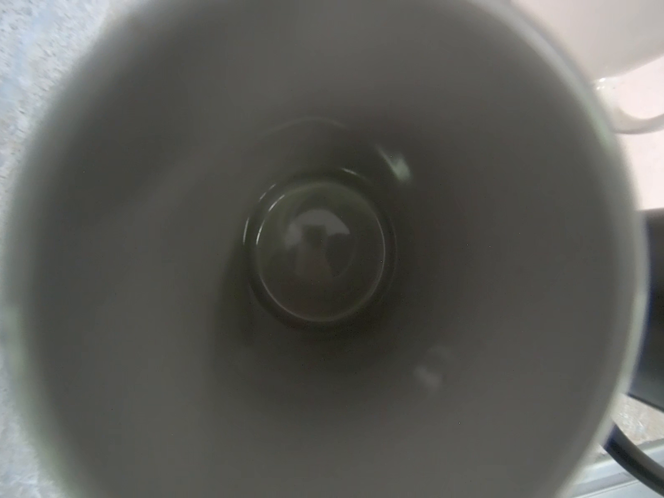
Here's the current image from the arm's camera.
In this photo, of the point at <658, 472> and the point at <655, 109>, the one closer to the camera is the point at <658, 472>.
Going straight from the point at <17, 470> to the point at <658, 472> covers 12 in.
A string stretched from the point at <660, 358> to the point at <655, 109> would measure 7 in.
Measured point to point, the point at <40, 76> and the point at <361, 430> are 8 in apart.
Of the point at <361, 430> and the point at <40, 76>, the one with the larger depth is the point at <40, 76>.
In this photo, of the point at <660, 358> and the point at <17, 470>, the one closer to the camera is the point at <660, 358>.
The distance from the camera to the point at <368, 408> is 3 in.
